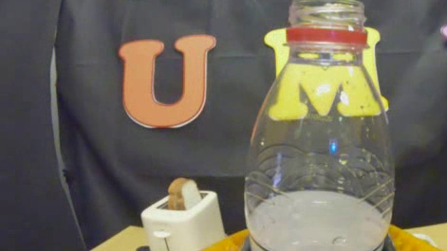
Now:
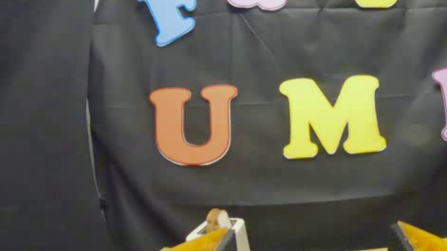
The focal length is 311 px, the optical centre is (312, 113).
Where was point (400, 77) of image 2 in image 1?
[405, 31]
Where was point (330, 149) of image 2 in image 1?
[322, 110]
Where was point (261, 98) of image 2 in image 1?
[243, 50]
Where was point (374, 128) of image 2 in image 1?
[374, 87]
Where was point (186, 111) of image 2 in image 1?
[158, 65]
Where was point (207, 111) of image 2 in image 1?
[181, 64]
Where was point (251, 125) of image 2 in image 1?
[231, 80]
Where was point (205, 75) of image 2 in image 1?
[181, 25]
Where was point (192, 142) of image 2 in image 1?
[162, 100]
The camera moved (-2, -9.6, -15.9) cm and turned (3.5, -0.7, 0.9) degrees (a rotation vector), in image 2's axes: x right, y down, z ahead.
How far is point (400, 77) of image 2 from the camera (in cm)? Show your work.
In image 1: (405, 31)
Lens distortion: too large to triangulate
Depth by eye ≈ 110.5 cm
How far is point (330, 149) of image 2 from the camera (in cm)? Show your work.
In image 1: (322, 110)
Lens distortion: too large to triangulate
Depth by eye ≈ 102.7 cm
